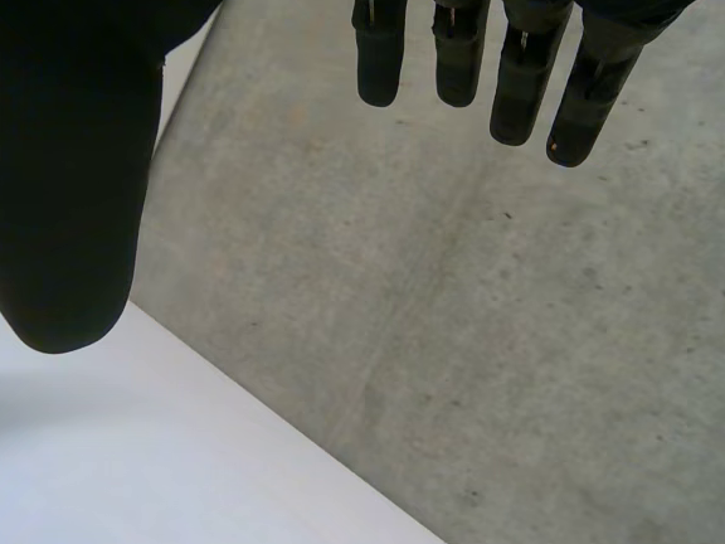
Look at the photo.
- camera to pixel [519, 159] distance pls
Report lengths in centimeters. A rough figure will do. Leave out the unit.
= 67
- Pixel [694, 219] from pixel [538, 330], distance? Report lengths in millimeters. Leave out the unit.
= 222
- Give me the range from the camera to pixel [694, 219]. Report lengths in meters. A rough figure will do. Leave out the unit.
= 0.58
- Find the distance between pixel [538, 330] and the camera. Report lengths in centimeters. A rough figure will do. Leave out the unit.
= 64
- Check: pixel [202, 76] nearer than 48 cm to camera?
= nope
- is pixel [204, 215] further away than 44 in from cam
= nope
